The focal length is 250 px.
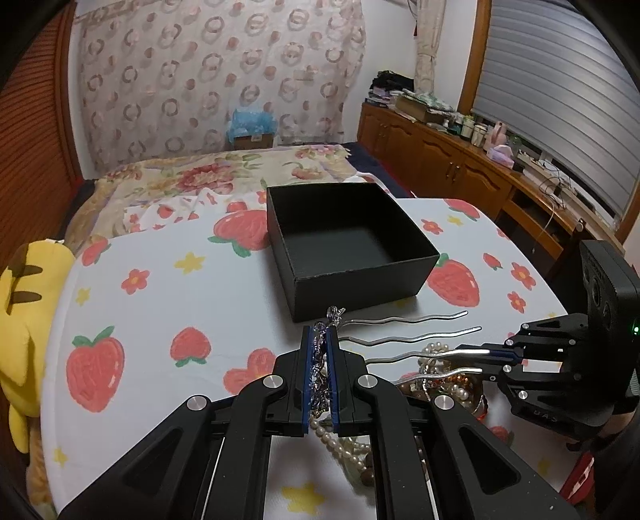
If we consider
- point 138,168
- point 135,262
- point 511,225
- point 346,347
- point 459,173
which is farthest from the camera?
point 459,173

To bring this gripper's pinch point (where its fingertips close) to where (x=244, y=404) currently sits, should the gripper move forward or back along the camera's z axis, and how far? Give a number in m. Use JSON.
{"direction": "back", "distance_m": 0.063}

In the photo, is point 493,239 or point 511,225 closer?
point 493,239

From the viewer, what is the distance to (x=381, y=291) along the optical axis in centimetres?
20.3

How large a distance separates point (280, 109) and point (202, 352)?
2045 mm

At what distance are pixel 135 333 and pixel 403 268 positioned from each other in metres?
0.235

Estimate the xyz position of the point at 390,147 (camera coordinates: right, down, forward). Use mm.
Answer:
(564, -992, 1720)

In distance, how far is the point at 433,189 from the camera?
1.427 metres

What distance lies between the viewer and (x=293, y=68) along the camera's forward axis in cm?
142.2

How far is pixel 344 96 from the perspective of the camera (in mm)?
1705

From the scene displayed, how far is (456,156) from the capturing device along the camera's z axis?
1194 mm

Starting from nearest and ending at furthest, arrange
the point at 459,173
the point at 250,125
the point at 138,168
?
1. the point at 138,168
2. the point at 459,173
3. the point at 250,125

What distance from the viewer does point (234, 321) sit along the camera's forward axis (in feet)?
0.634

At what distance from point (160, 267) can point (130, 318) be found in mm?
66

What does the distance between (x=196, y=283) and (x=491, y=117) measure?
2042mm

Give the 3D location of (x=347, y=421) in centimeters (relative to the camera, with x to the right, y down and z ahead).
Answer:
(0.8, 4.5, 6.4)

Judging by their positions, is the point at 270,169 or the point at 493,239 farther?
the point at 270,169

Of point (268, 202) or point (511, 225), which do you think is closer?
point (268, 202)

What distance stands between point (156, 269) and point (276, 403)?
21.9 centimetres

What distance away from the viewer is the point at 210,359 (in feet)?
0.550

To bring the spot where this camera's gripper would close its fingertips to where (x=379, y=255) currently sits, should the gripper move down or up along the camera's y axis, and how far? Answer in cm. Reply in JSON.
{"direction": "up", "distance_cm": 5.4}

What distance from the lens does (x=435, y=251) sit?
7.79 inches

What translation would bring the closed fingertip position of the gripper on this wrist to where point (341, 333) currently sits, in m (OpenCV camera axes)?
(0.019, 0.016, 0.069)

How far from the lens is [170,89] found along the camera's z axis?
1.169 m

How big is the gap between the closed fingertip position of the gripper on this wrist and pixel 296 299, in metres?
0.048

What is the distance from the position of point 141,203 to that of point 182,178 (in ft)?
0.835

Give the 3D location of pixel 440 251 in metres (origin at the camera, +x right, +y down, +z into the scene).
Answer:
(0.157, -0.026, 0.292)
